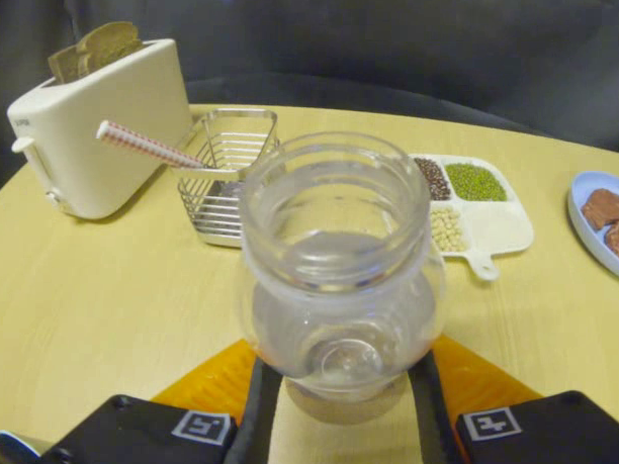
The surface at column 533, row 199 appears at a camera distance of 319 mm.
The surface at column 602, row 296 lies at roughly 228 mm from the camera.
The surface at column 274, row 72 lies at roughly 607 mm from the camera.
